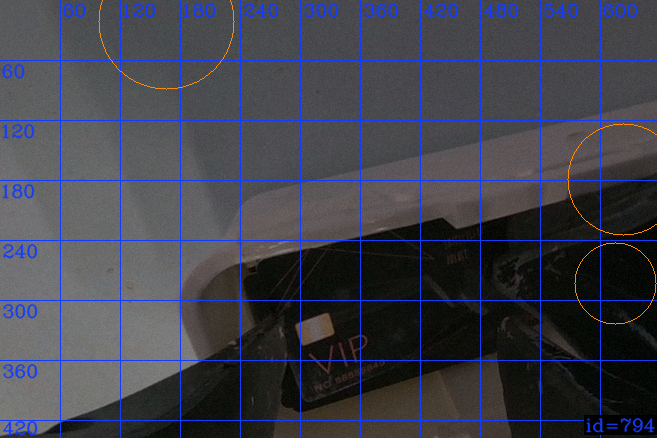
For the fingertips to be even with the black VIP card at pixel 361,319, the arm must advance 14 mm.
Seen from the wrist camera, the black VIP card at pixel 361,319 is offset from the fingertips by 9 mm to the left.
